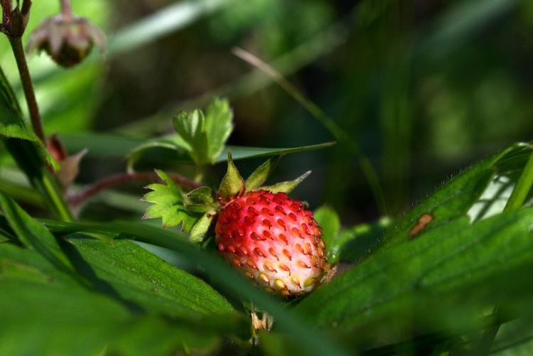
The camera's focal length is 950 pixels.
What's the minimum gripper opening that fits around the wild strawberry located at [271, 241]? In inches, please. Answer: 0.5
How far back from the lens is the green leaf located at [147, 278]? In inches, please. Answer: 4.0
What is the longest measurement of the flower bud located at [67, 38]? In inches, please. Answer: 0.4
